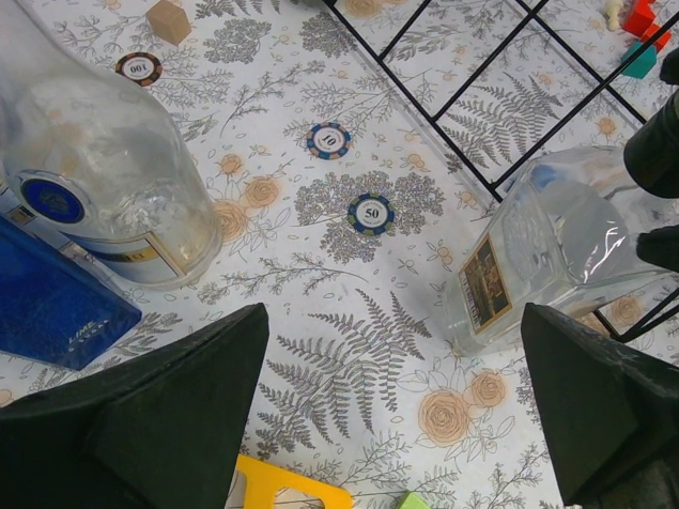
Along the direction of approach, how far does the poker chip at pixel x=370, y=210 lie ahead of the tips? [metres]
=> 0.207 metres
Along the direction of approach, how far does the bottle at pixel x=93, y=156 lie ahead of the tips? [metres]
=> 0.098 metres
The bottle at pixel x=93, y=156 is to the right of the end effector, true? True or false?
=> false
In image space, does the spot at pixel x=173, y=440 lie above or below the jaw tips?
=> below
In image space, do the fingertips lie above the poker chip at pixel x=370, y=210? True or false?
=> false
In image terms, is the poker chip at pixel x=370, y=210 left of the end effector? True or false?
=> true
